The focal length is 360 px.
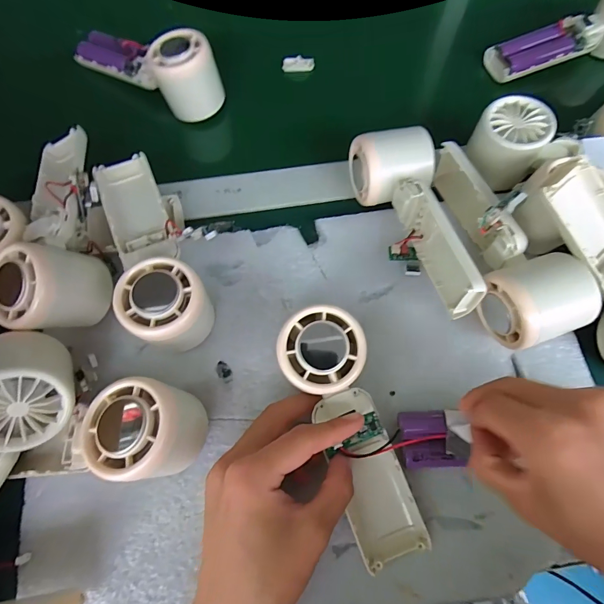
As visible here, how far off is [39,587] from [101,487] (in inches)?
2.55

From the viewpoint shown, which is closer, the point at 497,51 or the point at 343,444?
the point at 343,444

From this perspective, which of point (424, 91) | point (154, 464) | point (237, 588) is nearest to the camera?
point (237, 588)

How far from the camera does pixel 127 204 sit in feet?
0.99

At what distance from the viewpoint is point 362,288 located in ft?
0.97

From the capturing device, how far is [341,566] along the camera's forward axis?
0.23m

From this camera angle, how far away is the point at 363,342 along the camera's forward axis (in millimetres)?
229

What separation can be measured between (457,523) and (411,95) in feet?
2.32

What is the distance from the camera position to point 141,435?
200 mm

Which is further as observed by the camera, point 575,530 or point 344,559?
point 344,559

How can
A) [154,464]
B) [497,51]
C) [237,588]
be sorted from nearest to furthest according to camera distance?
[237,588] < [154,464] < [497,51]

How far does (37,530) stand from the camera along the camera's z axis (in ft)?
0.79

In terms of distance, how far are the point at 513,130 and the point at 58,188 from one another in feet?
1.13

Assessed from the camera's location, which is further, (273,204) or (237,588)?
(273,204)

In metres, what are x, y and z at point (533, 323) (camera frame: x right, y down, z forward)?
(0.146, 0.014, 0.230)

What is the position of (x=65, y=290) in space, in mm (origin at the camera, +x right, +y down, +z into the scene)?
(-155, -8, 239)

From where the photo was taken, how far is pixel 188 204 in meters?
0.33

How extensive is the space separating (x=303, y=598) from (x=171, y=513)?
0.10m

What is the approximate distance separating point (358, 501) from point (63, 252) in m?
0.26

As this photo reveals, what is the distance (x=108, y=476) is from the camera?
0.650 ft

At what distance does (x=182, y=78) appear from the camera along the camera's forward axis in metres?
0.32

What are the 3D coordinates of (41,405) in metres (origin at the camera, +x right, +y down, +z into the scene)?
(-0.152, 0.060, 0.212)

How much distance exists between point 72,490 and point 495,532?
28.1 centimetres
